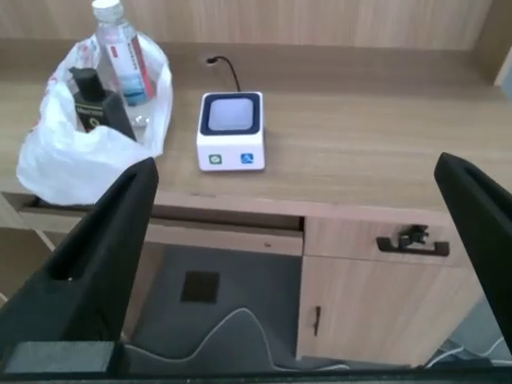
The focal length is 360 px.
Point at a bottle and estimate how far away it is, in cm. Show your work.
Position in the image: (99, 101)
Endpoints: (76, 112), (120, 98)
Size in pixels = sqrt((120 - 76)^2 + (112 - 98)^2) = 46 px
Physical size ≈ 6.0 cm
Distance = focal length * physical size / size in pixels = 360 * 6.0 / 46 = 47.0 cm
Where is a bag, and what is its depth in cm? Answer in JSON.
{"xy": [72, 161], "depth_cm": 43.0}
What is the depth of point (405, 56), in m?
0.753
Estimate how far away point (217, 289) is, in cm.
115.8
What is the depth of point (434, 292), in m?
0.685
